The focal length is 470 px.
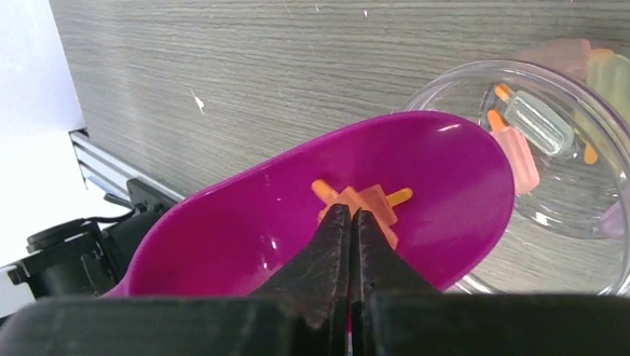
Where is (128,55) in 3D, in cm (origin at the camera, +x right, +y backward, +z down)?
(-17.5, -45.6, -11.6)

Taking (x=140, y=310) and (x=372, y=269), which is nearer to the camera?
(x=140, y=310)

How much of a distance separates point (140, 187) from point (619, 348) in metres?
0.54

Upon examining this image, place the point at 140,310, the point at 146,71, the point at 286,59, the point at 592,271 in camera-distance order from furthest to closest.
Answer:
the point at 146,71, the point at 286,59, the point at 592,271, the point at 140,310

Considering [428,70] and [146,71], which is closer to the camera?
[428,70]

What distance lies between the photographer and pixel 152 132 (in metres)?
0.48

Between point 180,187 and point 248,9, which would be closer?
point 248,9

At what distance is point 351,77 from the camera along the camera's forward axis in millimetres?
244

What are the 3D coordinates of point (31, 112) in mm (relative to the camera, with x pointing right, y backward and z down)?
(-382, -668, -89)

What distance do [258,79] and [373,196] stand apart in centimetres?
18.5

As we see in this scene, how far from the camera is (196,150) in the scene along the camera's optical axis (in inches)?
16.34

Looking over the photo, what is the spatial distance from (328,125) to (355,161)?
130mm

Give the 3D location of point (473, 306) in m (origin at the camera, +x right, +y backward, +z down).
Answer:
(0.012, -0.034, 0.009)

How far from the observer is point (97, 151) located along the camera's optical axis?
2.106ft

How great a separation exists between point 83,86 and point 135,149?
0.13 meters

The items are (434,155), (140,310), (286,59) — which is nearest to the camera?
(140,310)

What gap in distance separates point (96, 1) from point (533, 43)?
1.438 feet

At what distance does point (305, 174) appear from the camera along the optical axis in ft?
0.49

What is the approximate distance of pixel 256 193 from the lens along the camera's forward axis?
0.15 m

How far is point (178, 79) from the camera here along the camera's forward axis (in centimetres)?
39.3

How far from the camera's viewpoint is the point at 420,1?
19.6cm

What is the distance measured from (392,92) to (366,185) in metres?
0.09

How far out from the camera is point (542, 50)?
163 mm
